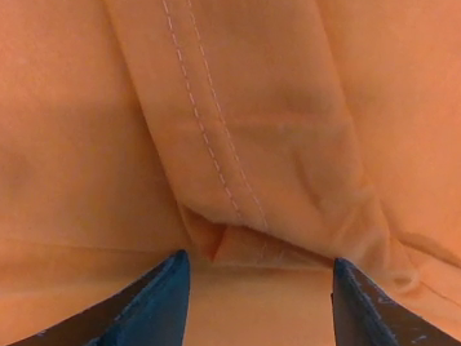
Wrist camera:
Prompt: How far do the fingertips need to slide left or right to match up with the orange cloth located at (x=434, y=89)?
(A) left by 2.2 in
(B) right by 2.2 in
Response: (B)

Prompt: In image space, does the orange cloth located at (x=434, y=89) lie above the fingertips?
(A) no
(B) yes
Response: (B)

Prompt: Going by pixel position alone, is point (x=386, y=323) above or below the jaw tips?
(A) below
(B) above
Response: (A)

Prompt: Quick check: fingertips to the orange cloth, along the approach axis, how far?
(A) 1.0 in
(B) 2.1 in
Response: (B)

